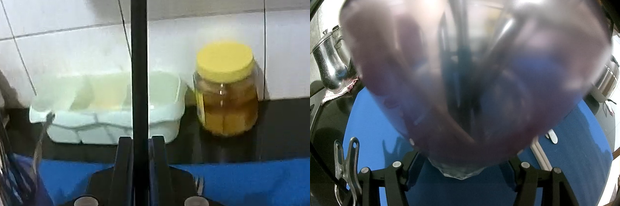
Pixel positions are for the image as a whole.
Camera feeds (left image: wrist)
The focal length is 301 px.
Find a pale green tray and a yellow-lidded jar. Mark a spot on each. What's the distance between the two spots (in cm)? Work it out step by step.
Pale green tray: pixel (108, 111), depth ≈ 39.1 cm
Yellow-lidded jar: pixel (226, 89), depth ≈ 36.0 cm
Offset in the image plane ≈ 15.0 cm
Depth offset = 39.1 - 36.0 = 3.1 cm
Straight-line distance = √(offset in the image plane² + depth offset²) = √(15.0² + 3.1²) = 15.3 cm
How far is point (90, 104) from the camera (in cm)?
41.2
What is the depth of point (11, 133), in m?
0.493
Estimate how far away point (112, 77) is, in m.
0.466
